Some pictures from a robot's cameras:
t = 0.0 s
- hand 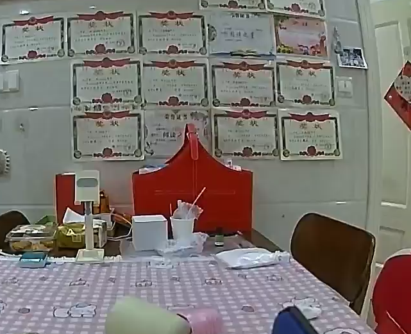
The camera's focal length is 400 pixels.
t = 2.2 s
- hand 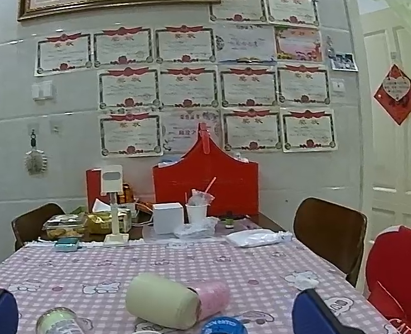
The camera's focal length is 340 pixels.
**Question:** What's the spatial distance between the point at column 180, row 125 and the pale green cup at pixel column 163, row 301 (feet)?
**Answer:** 3.6

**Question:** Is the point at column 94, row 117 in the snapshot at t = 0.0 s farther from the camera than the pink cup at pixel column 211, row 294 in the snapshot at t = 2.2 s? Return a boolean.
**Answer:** True

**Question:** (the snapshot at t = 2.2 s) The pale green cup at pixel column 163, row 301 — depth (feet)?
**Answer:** 1.6

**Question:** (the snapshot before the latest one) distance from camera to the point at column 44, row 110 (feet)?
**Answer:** 4.7

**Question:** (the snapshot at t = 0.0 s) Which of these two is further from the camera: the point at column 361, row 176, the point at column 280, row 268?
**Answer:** point at column 361, row 176

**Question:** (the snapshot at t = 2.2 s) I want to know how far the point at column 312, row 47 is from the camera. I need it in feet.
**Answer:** 5.1

